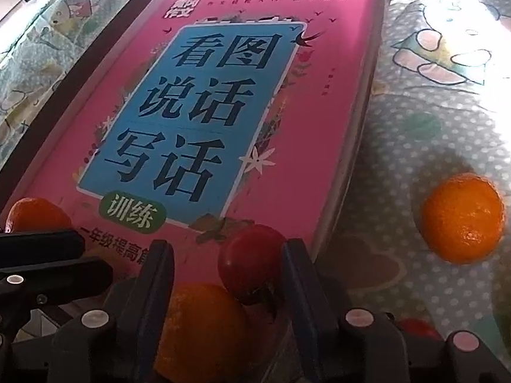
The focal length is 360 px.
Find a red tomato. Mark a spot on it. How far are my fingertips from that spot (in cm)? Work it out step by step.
Where the fingertips would meet: pixel (233, 256), depth ≈ 12.9 cm
Red tomato: pixel (249, 258), depth ≈ 13.5 cm
Forward = object depth - fingertip depth = 13.5 - 12.9 = 0.6 cm
Right of the fingertips ≈ 0.6 cm
Down from the fingertips ≈ 0.3 cm
Total distance = sqrt(forward^2 + right^2 + down^2) = sqrt(0.6^2 + 0.6^2 + 0.3^2) = 0.9 cm
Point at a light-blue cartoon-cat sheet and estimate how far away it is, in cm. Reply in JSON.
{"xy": [508, 18], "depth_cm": 19.8}
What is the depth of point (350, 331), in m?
0.070
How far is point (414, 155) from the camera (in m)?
0.168
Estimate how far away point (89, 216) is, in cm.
21.2
